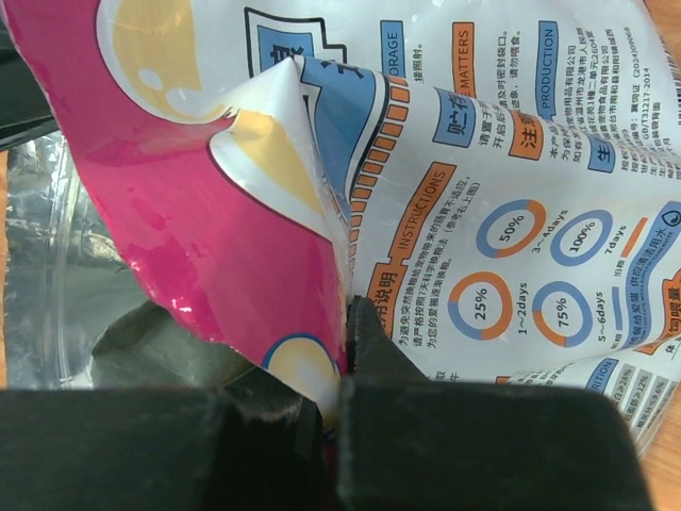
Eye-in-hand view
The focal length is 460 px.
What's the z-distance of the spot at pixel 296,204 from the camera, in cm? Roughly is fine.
8 cm
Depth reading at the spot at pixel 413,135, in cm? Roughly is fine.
13 cm
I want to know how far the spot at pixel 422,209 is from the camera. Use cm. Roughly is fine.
14 cm
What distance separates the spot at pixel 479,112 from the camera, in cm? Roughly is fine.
13 cm
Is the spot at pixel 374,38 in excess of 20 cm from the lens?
nope
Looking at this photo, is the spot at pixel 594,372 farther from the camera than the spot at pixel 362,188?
yep
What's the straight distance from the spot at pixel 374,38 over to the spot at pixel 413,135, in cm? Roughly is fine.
4 cm
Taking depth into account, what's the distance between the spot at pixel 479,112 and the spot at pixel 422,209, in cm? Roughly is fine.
3 cm
